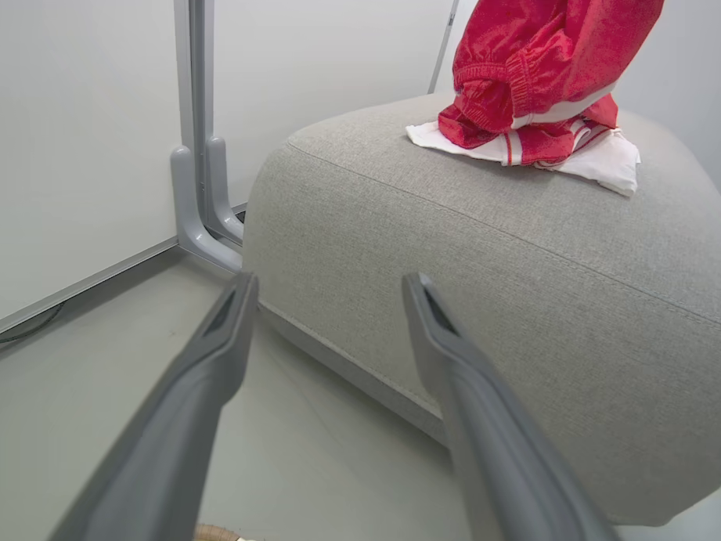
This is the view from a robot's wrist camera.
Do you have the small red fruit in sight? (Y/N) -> N
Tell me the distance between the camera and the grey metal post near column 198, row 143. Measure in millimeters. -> The depth of the grey metal post near column 198, row 143 is 646 mm.
